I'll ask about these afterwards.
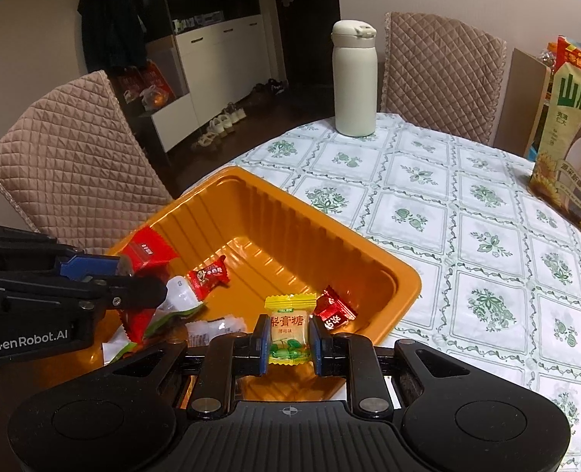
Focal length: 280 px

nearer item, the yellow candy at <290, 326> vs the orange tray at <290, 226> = the yellow candy
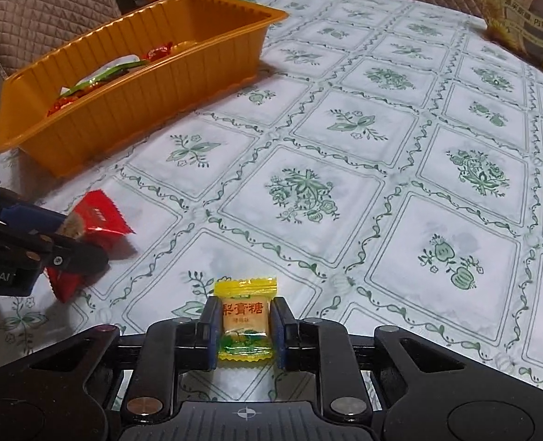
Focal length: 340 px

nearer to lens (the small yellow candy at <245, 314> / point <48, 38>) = the small yellow candy at <245, 314>
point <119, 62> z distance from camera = 353 millimetres
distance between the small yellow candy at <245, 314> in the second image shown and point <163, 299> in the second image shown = 63 millimetres
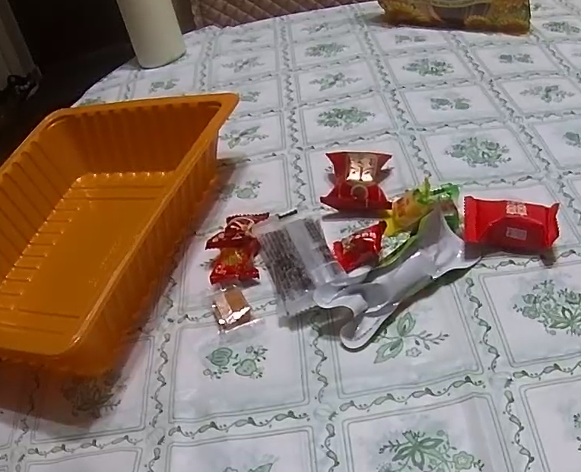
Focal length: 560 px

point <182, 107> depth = 481 millimetres
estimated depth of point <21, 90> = 2837 millimetres
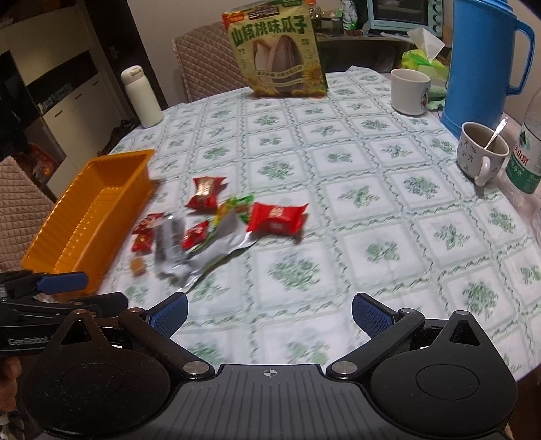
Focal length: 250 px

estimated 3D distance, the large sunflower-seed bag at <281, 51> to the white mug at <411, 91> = 281 millimetres
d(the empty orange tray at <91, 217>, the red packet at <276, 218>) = 379 millimetres
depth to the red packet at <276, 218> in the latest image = 283 millimetres
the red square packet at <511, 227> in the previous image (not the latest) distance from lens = 353 millimetres
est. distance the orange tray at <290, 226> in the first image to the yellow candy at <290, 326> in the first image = 111 millimetres
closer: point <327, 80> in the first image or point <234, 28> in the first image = point <234, 28> in the first image
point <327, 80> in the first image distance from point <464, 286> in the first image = 2907 millimetres
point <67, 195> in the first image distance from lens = 591 millimetres
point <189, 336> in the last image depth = 242 millimetres
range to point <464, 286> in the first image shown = 230 millimetres
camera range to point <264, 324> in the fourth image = 239 millimetres
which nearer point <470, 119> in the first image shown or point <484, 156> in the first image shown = point <484, 156> in the first image shown
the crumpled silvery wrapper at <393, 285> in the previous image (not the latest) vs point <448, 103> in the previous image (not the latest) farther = point <448, 103> in the previous image (not the latest)
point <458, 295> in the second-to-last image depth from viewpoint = 345 millimetres
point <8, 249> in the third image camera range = 466 millimetres
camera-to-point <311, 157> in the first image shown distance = 396 millimetres
